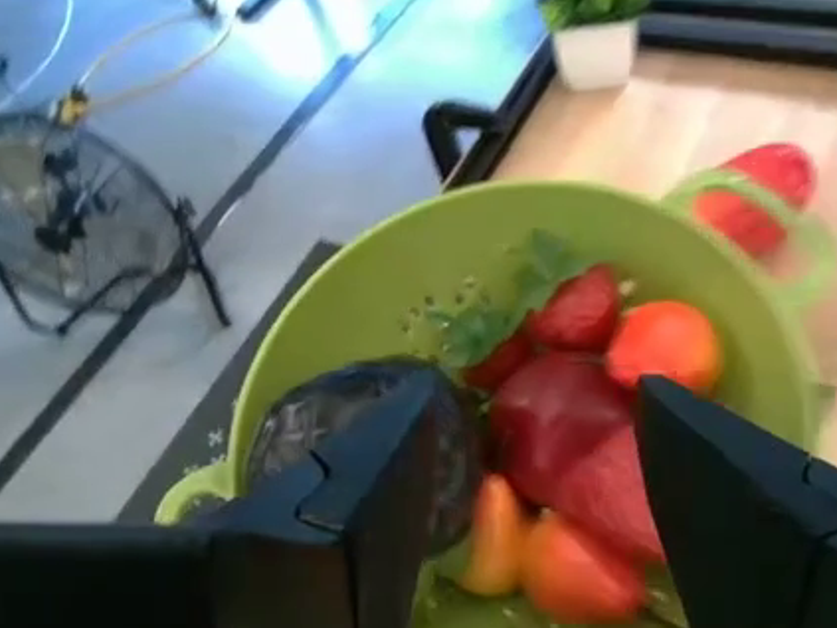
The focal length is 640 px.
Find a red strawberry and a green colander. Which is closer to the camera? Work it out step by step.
Red strawberry: pixel (574, 323), depth ≈ 19.7 cm
Green colander: pixel (438, 250), depth ≈ 22.0 cm
Compare the depths: 19.7 < 22.0
Closer to the camera: red strawberry
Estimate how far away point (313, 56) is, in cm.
228.3
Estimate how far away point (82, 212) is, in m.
1.47
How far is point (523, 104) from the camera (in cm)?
56.6
